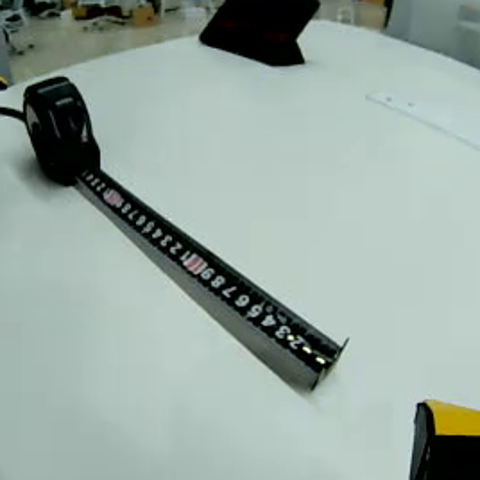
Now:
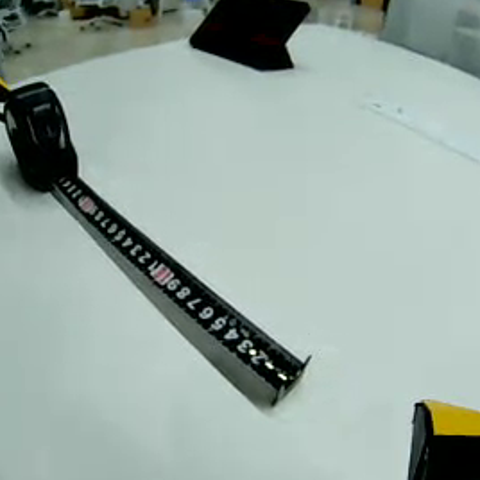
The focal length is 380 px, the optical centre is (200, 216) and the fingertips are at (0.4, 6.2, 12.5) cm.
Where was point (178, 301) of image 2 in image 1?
[213, 290]
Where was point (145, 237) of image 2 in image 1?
[175, 228]
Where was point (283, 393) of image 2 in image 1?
[323, 375]
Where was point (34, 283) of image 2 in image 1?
[62, 276]
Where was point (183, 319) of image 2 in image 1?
[219, 307]
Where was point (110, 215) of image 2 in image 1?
[137, 207]
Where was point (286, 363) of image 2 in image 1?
[324, 347]
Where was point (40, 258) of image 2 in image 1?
[63, 252]
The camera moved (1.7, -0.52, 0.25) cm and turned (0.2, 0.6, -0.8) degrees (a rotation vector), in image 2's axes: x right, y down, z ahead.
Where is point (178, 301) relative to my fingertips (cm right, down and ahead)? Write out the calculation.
Match in image 1: (213, 290)
Lens distortion: small
Without the rotation = (213, 290) rotated by (-0.2, -0.6, 0.8) degrees = (208, 292)
Parallax in x = 208 - 178 = 30 px
Pixels from centre = 208 - 200 = 8 px
Depth = (focal length * move right - pixels from centre * move ahead) / parallax = (380 * 1.7 - 8 * 0.25) / 30 = (646 - 2) / 30 = 644 / 30 = 21.5 cm
Right of the camera = (x - centre x) * depth / focal length = (178 - 200) * 21.5 / 380 = -1.2 cm
Down from the camera = (y - centre y) * depth / focal length = (301 - 216) * 21.5 / 380 = 4.8 cm
From the fingertips = (right, down, depth) - fingertips = (-1.2, 4.8, 21.5) - (0.4, 6.2, 12.5) = (-1.6, -1.4, 9.0) cm
If I closed now, would that point be between the fingertips? no
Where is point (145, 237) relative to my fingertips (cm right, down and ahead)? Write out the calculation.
Match in image 1: (175, 228)
Lens distortion: small
Without the rotation = (175, 228) rotated by (-0.2, -0.6, 0.8) degrees = (171, 229)
Parallax in x = 171 - 145 = 26 px
Pixels from centre = 171 - 200 = -29 px
Depth = (focal length * move right - pixels from centre * move ahead) / parallax = (380 * 1.7 - (-29) * 0.25) / 26 = (646 - (-7.25)) / 26 = 653.25 / 26 = 25.1 cm
Right of the camera = (x - centre x) * depth / focal length = (145 - 200) * 25.1 / 380 = -3.6 cm
Down from the camera = (y - centre y) * depth / focal length = (237 - 216) * 25.1 / 380 = 1.4 cm
From the fingertips = (right, down, depth) - fingertips = (-3.6, 1.4, 25.1) - (0.4, 6.2, 12.5) = (-4.0, -4.8, 12.6) cm
If I closed now, would that point be between the fingertips? no
